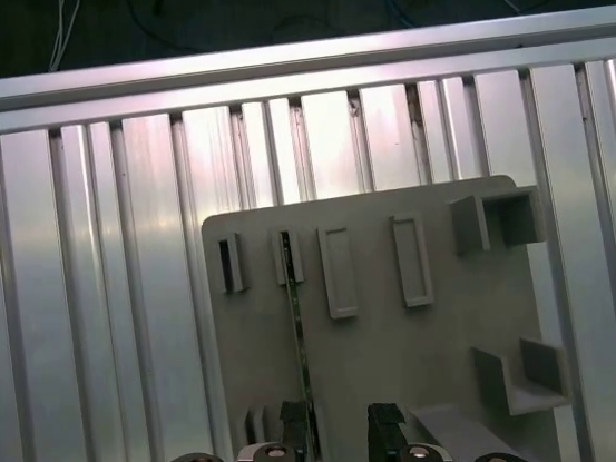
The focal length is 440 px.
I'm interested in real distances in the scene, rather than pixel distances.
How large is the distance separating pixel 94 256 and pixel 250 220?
4.12 inches

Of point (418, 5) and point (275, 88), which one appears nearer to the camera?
point (275, 88)

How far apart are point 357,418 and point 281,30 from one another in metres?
1.058

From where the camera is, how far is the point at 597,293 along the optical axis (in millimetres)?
293

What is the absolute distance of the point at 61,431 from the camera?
10.74 inches

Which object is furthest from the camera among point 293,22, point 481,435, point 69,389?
point 293,22

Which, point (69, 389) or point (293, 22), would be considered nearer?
point (69, 389)

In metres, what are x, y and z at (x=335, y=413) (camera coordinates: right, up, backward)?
(0.018, -0.115, -0.273)

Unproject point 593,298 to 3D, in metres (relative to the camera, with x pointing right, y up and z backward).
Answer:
(0.192, -0.046, -0.293)

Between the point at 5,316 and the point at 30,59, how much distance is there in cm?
109.1

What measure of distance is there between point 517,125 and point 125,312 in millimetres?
289

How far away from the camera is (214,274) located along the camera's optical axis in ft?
0.901

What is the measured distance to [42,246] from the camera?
0.284 m

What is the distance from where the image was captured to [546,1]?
118.7 centimetres

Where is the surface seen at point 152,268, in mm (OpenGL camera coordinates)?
(-101, -25, -285)

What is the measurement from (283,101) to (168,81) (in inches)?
3.05

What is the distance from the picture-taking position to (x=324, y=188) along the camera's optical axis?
0.293 m

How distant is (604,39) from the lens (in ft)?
1.011

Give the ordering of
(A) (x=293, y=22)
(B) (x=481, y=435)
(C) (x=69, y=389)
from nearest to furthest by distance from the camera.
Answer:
(B) (x=481, y=435), (C) (x=69, y=389), (A) (x=293, y=22)

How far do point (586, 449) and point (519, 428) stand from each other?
0.054 meters

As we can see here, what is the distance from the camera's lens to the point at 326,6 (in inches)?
44.67

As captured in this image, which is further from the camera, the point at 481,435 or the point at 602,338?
the point at 602,338

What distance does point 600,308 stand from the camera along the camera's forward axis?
29.2 cm
